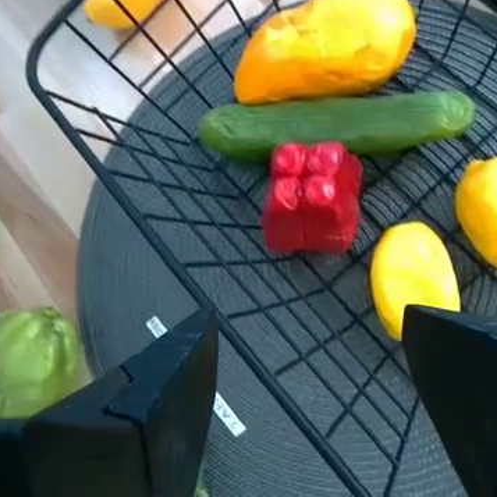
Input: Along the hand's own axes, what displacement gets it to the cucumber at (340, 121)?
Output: You'd move 2.9 cm to the right, 3.2 cm up and 18.0 cm forward.
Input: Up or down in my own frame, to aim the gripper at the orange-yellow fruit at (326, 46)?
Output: It's up in the gripper's frame.
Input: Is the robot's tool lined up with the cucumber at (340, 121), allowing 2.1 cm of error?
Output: no
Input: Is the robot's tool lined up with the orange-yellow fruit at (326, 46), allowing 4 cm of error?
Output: no
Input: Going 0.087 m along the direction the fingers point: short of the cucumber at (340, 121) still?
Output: yes
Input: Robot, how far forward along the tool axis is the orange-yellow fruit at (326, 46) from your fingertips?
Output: About 19.4 cm, forward only.
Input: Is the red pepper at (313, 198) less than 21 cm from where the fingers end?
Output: yes
